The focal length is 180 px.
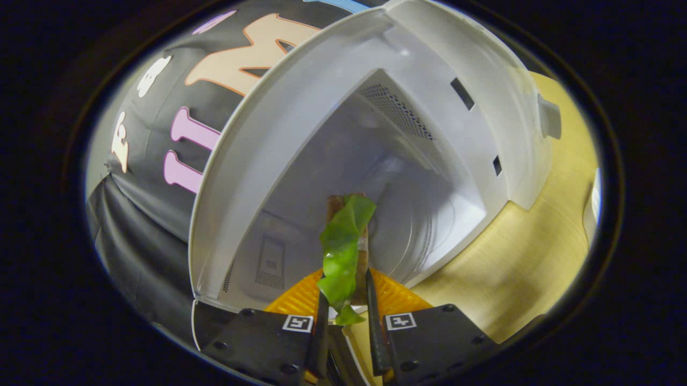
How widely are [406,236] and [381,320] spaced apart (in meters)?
0.15

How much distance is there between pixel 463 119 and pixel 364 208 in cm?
10.0

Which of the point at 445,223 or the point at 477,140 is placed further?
the point at 445,223

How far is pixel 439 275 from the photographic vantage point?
17.6 centimetres

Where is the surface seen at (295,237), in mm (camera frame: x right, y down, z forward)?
(-105, 101, 359)

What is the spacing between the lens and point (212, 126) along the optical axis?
0.32 m

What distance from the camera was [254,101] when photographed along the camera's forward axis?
47 millimetres

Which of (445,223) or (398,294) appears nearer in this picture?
(398,294)

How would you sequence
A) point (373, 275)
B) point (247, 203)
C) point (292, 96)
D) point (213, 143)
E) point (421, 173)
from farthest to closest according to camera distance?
1. point (213, 143)
2. point (421, 173)
3. point (373, 275)
4. point (247, 203)
5. point (292, 96)

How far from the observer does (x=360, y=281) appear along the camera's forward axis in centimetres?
11.0

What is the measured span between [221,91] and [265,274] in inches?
19.42

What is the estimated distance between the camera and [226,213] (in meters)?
0.07

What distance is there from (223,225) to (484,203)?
0.22m

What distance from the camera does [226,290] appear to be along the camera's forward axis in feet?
0.44

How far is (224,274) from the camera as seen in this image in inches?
3.81

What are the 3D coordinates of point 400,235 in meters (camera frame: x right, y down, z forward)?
(0.076, 0.056, 0.209)

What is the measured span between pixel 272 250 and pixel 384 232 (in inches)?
8.37

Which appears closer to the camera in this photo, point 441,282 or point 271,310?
point 271,310

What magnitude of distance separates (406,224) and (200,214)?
21.7 centimetres

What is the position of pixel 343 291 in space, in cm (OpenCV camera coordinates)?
(0.1, 6.7, 9.2)

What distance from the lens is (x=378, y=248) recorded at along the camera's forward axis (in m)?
0.23

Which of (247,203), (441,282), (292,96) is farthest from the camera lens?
(441,282)

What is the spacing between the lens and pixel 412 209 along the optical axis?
8.51 inches
